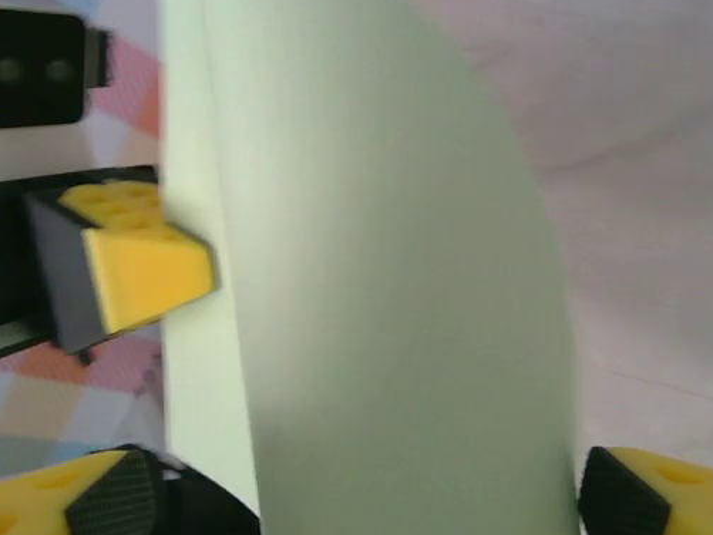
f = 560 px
From the surface at column 615, row 110 to the surface at column 565, row 458 it is 36 centimeters.
From the viewpoint of this photo, the surface at column 413, row 488 is 9 centimeters away.
The surface at column 527, row 491 sits 9 centimeters from the camera.
The distance between the lens and the surface at column 636, row 229 is 36 centimeters.
Depth-wise, of the surface at column 16, row 364 and the surface at column 615, row 110, the nearer is the surface at column 615, row 110.
The surface at column 565, row 458 appears at a camera distance of 10 centimeters.
